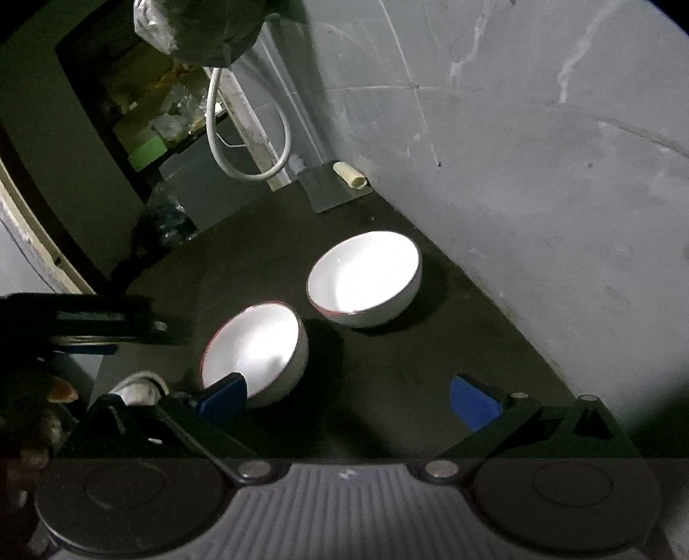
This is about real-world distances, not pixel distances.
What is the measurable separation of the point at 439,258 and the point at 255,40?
1.465 feet

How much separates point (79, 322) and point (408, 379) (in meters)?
0.190

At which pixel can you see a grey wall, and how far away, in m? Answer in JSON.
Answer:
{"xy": [538, 193], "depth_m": 0.113}

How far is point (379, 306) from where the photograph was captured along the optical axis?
0.651 ft

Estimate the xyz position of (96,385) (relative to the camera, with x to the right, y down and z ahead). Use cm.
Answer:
(-36.6, 12.4, 34.0)

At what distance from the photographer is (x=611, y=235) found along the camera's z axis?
0.082 metres

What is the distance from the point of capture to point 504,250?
0.552ft

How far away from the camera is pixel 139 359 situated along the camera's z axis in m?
0.335

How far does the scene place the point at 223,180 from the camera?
3.434 ft

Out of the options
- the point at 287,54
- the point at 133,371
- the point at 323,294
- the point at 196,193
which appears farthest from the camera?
the point at 196,193

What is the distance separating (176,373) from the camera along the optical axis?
0.286m

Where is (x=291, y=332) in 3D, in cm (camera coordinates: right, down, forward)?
(-4.0, 2.2, 21.1)

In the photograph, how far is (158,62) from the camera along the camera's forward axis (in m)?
1.234

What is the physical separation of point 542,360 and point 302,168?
49.0 cm

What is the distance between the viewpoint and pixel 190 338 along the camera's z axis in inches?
12.48

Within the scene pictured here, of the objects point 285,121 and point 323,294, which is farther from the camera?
point 285,121

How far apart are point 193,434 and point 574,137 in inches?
5.57

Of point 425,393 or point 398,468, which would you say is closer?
point 398,468
